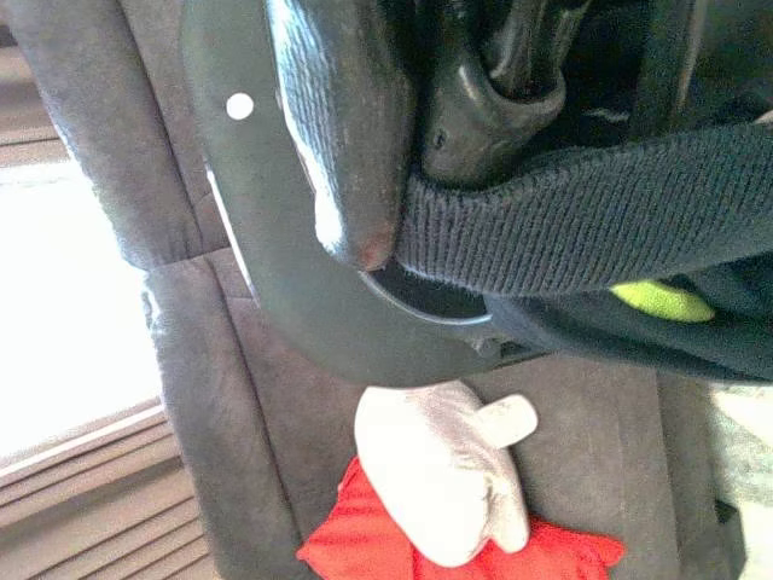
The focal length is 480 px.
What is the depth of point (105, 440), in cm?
101.7
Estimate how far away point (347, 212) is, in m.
0.069
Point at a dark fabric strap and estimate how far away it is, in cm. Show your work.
Location: (658, 208)
Endpoints: (577, 151), (598, 288)
Size in pixels = √((598 - 577)² + (288 - 151)²) = 139 px
Actual size ≈ 2.0 cm
Depth = focal length × actual size / size in pixels = 480 × 2.0 / 139 = 6.9 cm
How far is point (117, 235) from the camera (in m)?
0.910
